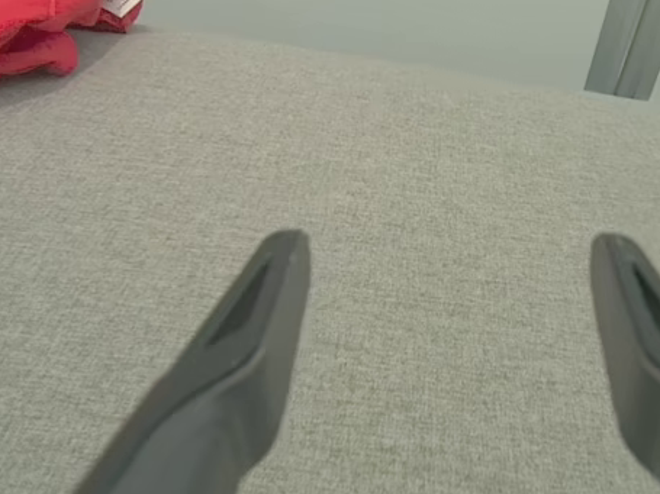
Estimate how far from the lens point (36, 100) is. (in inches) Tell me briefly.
The distance between the lens and point (36, 100) is 14.3 in.
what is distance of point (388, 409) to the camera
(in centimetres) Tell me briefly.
From the viewpoint of this photo, point (388, 409) is 22.2 cm away.
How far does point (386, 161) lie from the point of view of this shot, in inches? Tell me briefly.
Seen from the camera, point (386, 161) lies at a depth of 13.1 in.
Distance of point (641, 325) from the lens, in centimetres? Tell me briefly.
Relative to the camera, point (641, 325) sits at a depth of 8.1 cm.
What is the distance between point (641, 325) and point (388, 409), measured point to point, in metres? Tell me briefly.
Measured in 3D, the distance from point (641, 325) to point (388, 409) is 0.147 m.
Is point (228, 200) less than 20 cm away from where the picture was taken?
no
